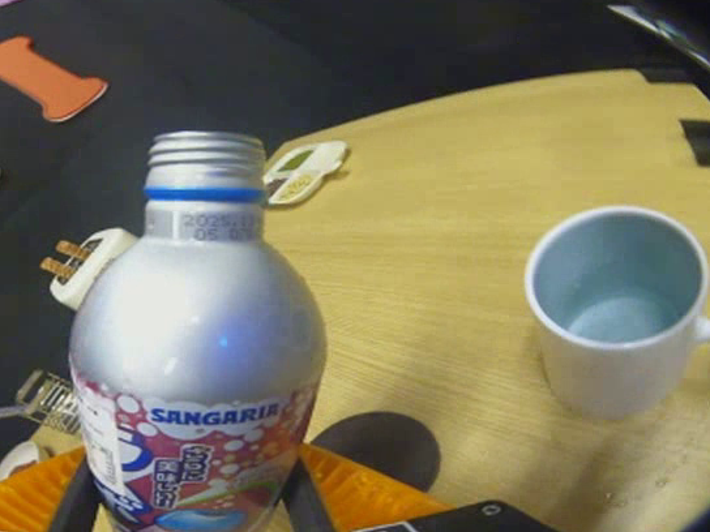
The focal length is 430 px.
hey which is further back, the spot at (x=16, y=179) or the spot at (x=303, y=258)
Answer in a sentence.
I'd go with the spot at (x=16, y=179).
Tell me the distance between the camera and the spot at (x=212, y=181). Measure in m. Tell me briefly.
Somewhere near 0.080 m.
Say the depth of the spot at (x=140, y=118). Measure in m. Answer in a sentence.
The depth is 0.567 m.
